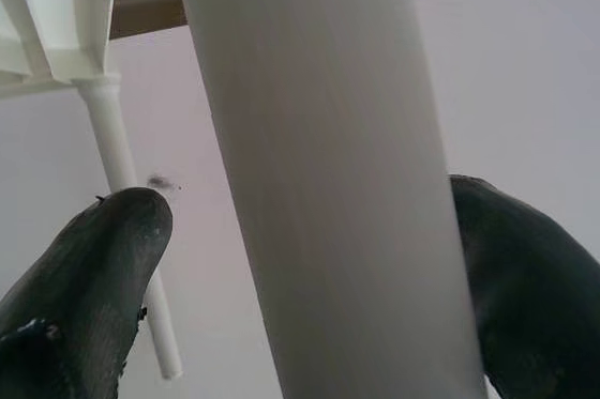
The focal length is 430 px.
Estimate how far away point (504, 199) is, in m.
0.074
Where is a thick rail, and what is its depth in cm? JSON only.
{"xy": [311, 122], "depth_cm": 6.1}
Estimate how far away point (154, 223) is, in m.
0.088
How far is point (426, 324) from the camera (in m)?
0.064
